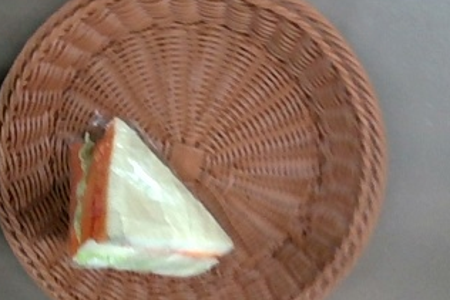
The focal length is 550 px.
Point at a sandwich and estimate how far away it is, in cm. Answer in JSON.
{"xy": [140, 222], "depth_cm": 36.4}
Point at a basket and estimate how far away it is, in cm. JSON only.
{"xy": [241, 84], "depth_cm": 42.4}
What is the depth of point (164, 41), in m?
0.421
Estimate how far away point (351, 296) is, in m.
0.488
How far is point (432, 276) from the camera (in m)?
0.480
